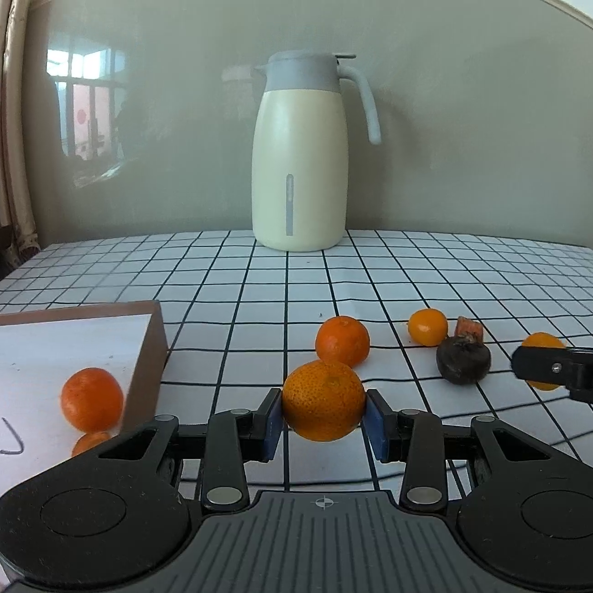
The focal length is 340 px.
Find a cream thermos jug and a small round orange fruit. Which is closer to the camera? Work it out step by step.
Cream thermos jug: at (300, 132), depth ~ 36.9 cm
Small round orange fruit: at (323, 394), depth ~ 13.0 cm
Comparison: 13.0 < 36.9
Closer: small round orange fruit
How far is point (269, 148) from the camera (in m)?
0.382
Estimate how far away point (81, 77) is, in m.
0.373
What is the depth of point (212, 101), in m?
0.444
